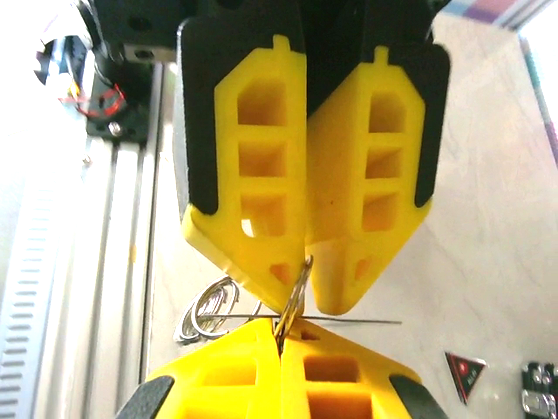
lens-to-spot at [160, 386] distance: 6.2 cm
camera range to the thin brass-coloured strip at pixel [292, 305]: 8.1 cm
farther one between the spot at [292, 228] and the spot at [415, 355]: the spot at [415, 355]
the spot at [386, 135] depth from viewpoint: 8.3 cm
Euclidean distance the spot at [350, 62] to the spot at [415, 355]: 45.6 cm
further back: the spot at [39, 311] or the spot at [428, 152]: the spot at [39, 311]
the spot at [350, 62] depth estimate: 8.2 cm
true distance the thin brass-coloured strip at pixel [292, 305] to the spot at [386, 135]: 4.7 cm
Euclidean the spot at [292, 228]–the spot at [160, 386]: 4.1 cm
